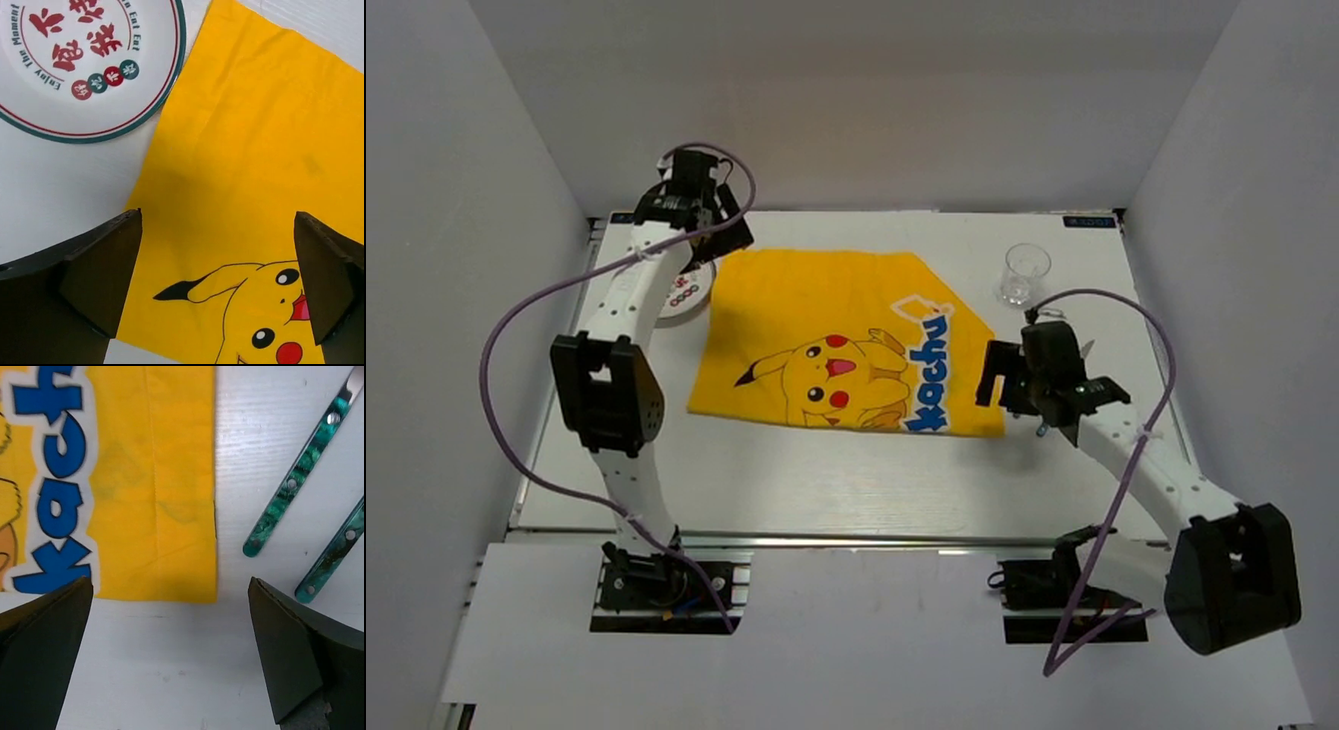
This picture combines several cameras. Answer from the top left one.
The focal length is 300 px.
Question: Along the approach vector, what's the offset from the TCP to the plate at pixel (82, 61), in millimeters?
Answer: 181mm or so.

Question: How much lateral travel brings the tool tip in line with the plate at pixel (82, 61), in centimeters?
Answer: Roughly 13.2cm to the left for the plate at pixel (82, 61).

